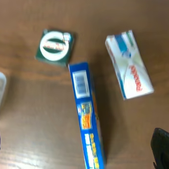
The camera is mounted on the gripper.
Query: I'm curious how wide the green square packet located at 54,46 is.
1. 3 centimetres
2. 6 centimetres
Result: 2.
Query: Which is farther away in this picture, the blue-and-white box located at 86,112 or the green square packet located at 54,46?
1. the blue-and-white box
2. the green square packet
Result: 2.
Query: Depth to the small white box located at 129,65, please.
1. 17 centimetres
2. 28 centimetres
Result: 2.
